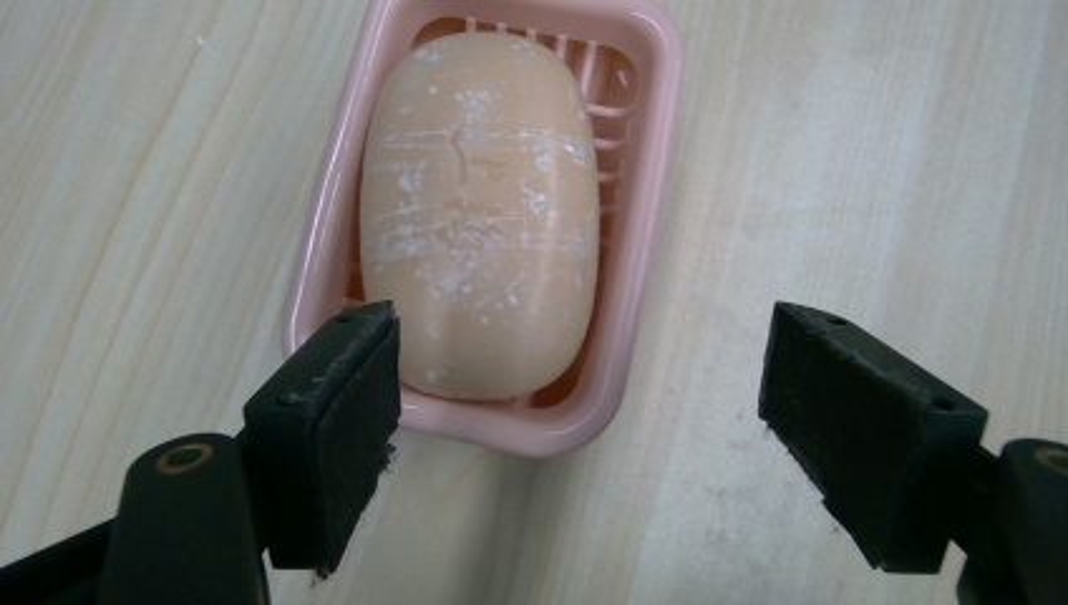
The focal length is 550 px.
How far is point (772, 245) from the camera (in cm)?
16.7
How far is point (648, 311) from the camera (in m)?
0.165
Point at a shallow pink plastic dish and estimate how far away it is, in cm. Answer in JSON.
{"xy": [613, 36], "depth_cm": 14.8}
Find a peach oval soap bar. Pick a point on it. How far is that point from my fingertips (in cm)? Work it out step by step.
Where the fingertips would meet: at (580, 339), depth: about 11.4 cm
Peach oval soap bar: at (479, 213), depth: about 12.3 cm
Ahead = object depth - fingertip depth = 12.3 - 11.4 = 0.9 cm
Right of the fingertips: about -2.2 cm
Down from the fingertips: about -2.8 cm
Distance = sqrt(ahead^2 + right^2 + down^2) = sqrt(0.9^2 + (-2.2)^2 + (-2.8)^2) = 3.7 cm
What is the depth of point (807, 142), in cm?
17.1
